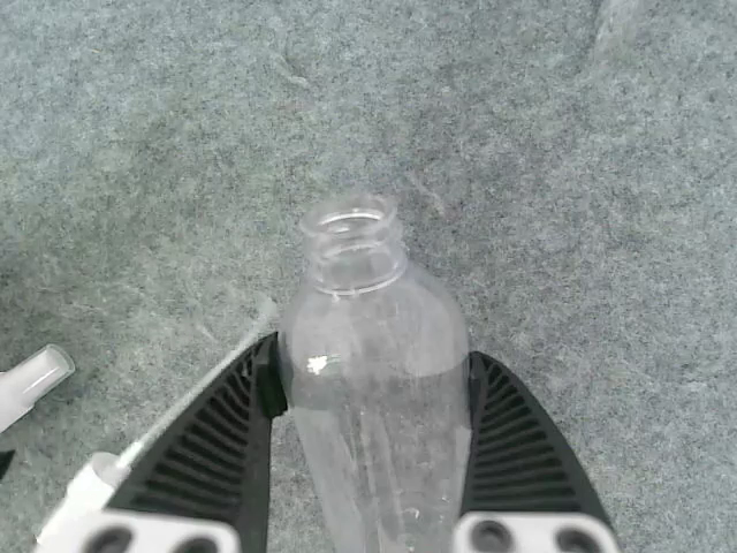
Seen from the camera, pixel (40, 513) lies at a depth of 246 mm.
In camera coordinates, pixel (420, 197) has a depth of 270 mm.
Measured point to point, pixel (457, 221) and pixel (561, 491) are 194 mm apart.
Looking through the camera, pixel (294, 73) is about 286 mm away.
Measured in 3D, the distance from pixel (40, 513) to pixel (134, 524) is 226 mm.
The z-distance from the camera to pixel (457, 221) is 267 mm.
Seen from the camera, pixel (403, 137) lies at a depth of 277 mm.
